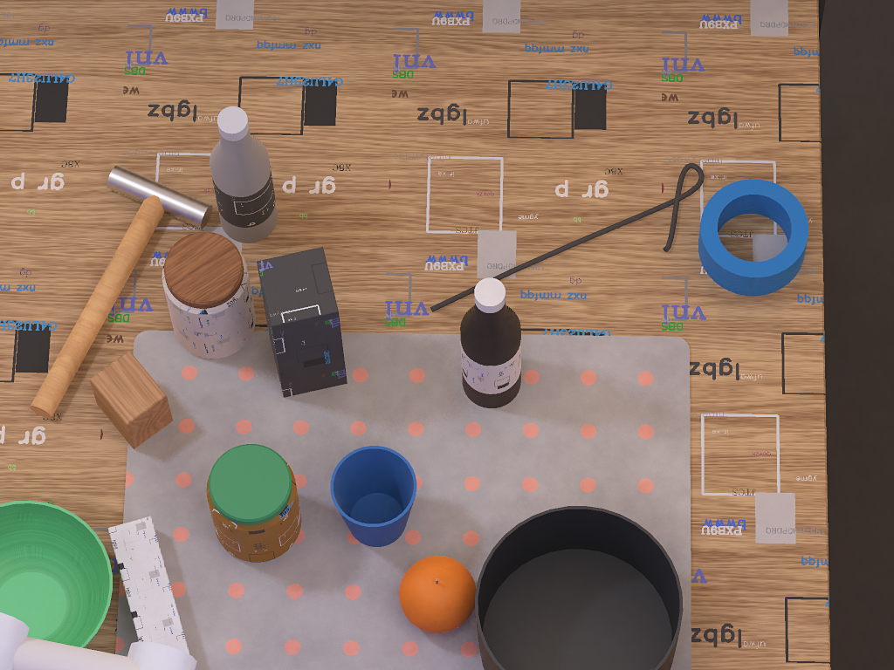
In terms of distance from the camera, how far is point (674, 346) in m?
3.62

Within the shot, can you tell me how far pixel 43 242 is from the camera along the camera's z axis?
3.68 metres

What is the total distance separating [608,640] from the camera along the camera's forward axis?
349.7 cm

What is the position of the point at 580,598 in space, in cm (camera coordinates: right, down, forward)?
(13.2, 26.2, 351.4)

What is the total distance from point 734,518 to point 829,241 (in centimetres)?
88.4

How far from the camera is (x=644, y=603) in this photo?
138.24 inches

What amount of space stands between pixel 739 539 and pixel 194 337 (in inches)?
23.02

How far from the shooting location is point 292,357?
3514 millimetres

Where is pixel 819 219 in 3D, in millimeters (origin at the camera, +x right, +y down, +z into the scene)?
(387, -120, 3675)

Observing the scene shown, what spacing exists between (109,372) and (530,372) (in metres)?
0.43

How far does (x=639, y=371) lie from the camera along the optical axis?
361.1 cm

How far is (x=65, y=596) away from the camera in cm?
352.9

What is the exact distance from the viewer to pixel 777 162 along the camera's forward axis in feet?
12.14

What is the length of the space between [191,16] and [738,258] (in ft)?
2.13
